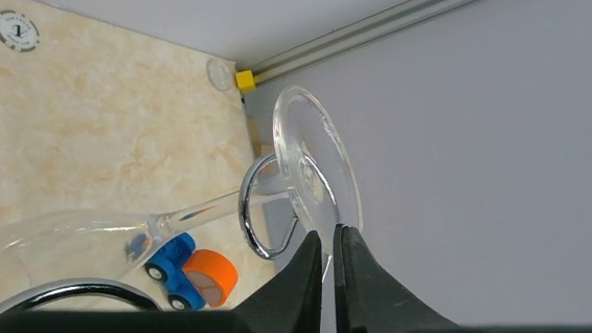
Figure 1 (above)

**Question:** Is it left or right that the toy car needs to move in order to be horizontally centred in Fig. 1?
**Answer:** right

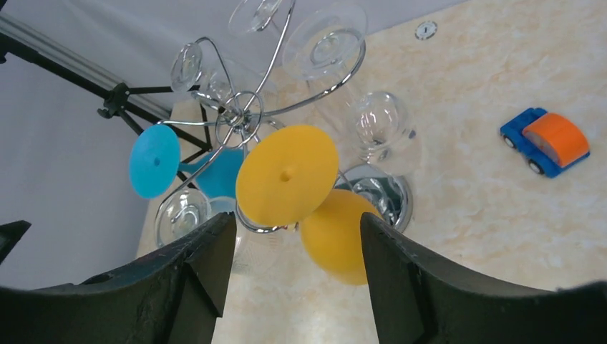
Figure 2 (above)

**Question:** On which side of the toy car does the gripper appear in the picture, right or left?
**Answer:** left

